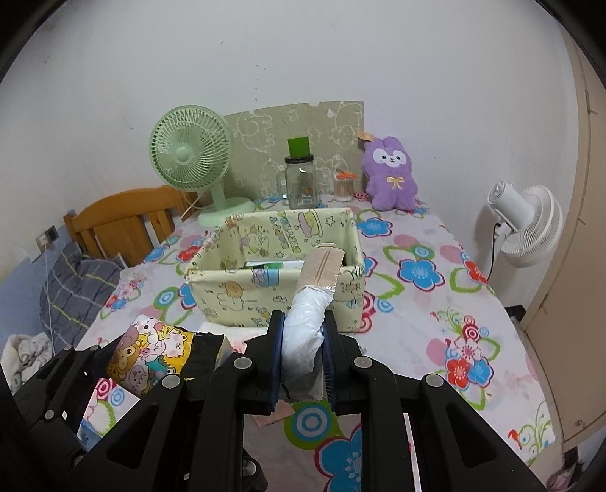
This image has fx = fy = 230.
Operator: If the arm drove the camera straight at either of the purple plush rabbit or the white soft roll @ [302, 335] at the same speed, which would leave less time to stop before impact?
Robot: The white soft roll.
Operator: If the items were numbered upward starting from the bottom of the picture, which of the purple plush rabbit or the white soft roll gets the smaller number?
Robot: The white soft roll.
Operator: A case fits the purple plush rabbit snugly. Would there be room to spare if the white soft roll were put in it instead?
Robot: Yes.
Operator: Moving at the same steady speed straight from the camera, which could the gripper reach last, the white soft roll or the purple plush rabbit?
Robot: The purple plush rabbit.
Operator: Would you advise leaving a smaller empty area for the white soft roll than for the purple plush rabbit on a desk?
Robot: Yes.
